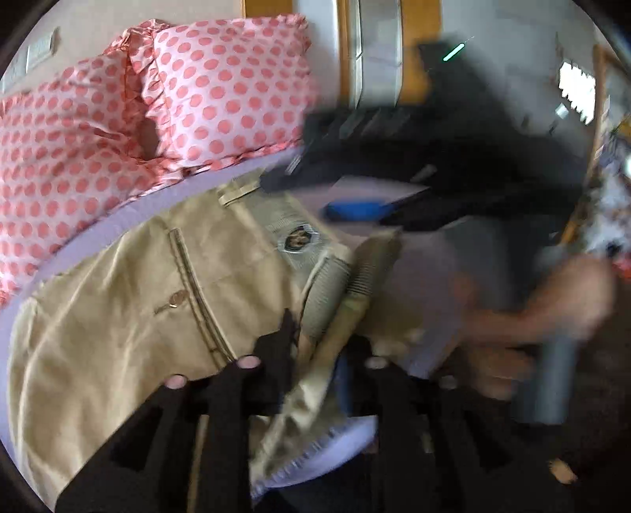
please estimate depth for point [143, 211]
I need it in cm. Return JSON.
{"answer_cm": 29.0}
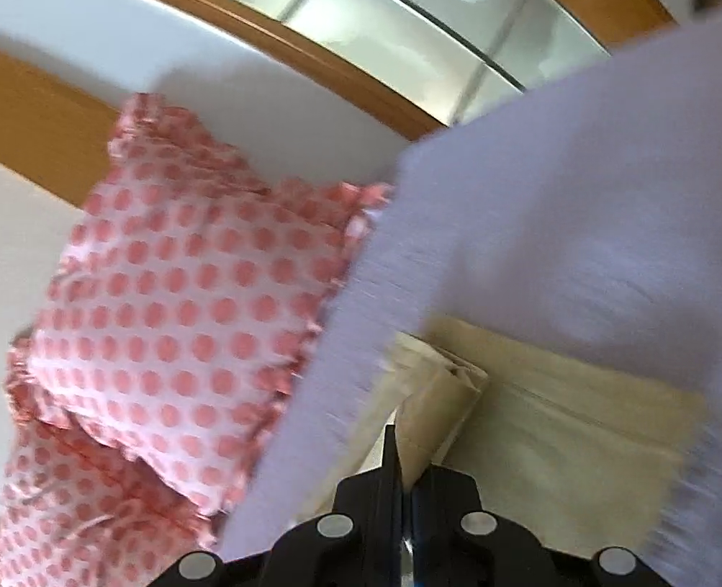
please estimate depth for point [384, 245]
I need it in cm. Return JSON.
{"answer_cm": 40.7}
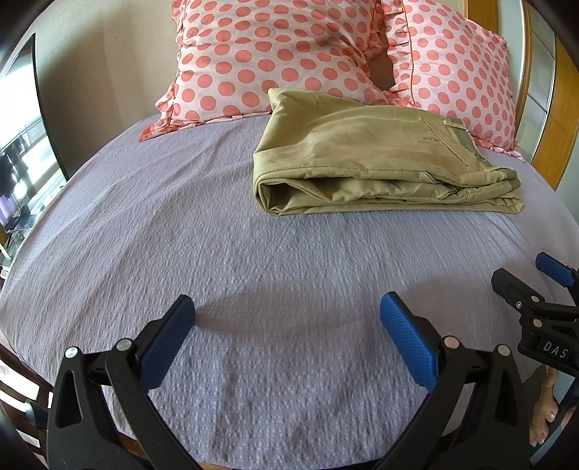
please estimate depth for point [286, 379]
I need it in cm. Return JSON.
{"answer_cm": 8.6}
